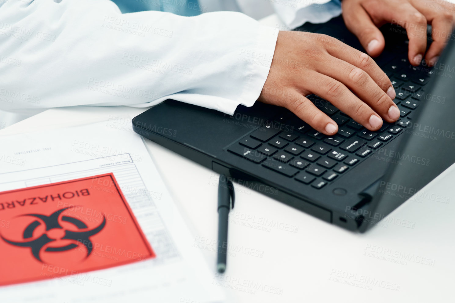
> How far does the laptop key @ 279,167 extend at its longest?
~3.9 cm
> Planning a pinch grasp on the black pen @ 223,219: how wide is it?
~0.9 cm
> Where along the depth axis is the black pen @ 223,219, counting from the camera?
~73.9 cm
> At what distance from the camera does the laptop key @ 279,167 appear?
~77.3 cm
